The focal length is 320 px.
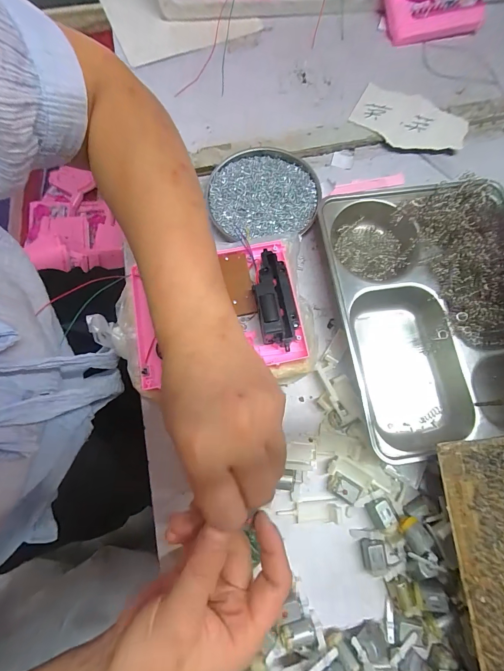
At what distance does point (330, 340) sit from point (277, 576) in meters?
0.221

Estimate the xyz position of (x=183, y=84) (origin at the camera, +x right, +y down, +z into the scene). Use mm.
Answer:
(-94, -349, 441)

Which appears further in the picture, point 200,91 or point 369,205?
point 200,91

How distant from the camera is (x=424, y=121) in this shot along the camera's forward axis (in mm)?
410

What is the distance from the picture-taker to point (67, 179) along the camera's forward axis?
1.158 m

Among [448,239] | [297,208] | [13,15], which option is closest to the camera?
[13,15]

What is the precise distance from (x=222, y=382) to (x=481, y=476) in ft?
0.775

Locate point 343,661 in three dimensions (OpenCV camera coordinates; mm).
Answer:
(75, 262, 268)

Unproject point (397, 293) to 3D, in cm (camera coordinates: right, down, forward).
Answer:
(15.5, -4.5, 33.7)

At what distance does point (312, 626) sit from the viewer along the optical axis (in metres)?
0.288

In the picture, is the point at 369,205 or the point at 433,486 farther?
the point at 369,205

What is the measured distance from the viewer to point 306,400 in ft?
1.138

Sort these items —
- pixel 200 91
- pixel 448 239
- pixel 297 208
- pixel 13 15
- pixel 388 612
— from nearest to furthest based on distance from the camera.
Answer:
pixel 13 15 < pixel 388 612 < pixel 448 239 < pixel 297 208 < pixel 200 91

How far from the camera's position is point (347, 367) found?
13.51 inches

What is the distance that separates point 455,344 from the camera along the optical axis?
0.317 m

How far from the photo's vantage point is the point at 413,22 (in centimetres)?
43.3

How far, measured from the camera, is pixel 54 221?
3.396 ft

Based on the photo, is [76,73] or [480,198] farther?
[480,198]

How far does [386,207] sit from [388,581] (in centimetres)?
37.5

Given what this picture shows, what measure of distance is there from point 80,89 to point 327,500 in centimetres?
39.6

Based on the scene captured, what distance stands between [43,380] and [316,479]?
0.889 feet

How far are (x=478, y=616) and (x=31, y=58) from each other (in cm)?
49.0

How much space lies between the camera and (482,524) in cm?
25.9
